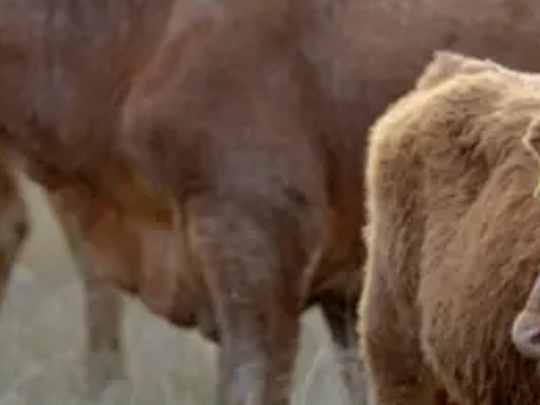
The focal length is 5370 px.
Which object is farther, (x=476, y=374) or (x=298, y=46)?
(x=298, y=46)

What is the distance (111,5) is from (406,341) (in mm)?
4747

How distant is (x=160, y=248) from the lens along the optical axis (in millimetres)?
16561

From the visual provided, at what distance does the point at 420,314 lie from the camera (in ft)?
39.6

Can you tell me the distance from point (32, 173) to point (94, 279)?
241 cm

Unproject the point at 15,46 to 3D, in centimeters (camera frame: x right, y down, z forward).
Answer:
(-82, -50, 1720)

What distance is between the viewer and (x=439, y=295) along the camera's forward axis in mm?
11671

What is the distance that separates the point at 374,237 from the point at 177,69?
11.7 ft

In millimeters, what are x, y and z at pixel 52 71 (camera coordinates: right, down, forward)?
(-688, -415, 17017)

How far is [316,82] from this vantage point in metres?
15.9

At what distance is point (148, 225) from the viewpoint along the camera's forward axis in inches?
657

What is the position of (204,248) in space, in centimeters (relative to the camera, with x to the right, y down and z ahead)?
(-19, 13, 1576)

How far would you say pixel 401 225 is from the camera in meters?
12.3

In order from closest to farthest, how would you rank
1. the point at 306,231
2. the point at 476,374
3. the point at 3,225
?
the point at 476,374 → the point at 306,231 → the point at 3,225

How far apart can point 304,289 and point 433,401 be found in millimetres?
3222

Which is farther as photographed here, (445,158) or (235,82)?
(235,82)

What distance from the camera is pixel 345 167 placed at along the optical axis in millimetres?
15885

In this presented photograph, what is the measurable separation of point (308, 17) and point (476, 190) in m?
4.17

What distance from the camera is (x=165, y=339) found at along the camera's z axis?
20.3m

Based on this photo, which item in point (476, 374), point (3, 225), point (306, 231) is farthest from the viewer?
point (3, 225)

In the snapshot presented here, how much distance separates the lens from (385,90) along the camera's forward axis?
15729 mm

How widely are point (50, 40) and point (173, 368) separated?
73.5 inches

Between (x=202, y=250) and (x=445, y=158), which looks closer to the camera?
(x=445, y=158)
